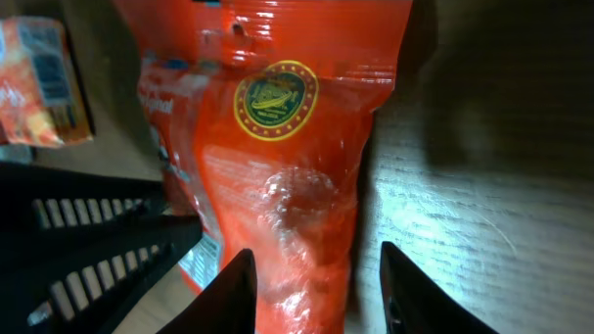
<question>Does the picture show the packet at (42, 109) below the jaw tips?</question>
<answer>No.</answer>
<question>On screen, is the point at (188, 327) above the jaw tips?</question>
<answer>No.</answer>
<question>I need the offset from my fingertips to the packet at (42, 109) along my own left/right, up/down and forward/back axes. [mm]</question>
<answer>156 mm to the left / 20 mm up / 105 mm forward.</answer>
